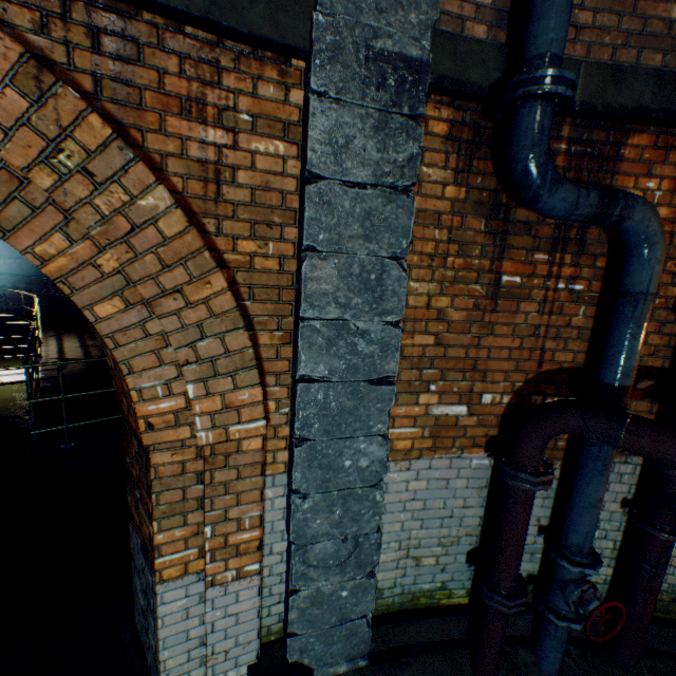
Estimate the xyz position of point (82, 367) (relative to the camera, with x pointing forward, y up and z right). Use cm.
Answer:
(830, -71, -626)

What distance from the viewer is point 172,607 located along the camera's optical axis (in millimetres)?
2289

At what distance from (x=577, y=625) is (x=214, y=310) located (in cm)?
353

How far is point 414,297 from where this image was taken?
2.36 meters

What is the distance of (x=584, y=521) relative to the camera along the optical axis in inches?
99.1

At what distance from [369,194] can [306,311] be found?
752 millimetres

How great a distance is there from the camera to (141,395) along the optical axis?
6.26ft

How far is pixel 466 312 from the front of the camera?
2.46 meters

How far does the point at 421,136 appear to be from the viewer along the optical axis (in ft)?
6.39

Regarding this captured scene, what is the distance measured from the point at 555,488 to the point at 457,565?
1.07 m

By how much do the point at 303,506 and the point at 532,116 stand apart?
2.65 m

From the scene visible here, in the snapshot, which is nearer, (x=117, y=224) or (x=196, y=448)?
(x=117, y=224)

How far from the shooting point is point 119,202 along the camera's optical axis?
1.55 meters

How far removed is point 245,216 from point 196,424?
1.22 metres

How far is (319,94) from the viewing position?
69.5 inches

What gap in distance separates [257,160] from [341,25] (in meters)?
0.77

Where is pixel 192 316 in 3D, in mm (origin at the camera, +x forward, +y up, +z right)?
(1790, 115, -769)

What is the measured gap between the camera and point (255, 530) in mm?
2238

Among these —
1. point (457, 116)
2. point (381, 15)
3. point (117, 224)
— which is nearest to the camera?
point (117, 224)

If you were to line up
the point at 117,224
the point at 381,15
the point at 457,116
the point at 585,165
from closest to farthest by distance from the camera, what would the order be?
the point at 117,224
the point at 381,15
the point at 457,116
the point at 585,165

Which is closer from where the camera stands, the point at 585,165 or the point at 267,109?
the point at 267,109

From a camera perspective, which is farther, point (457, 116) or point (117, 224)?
point (457, 116)

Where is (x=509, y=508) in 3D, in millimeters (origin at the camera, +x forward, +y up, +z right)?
(2424, -1223, 1231)
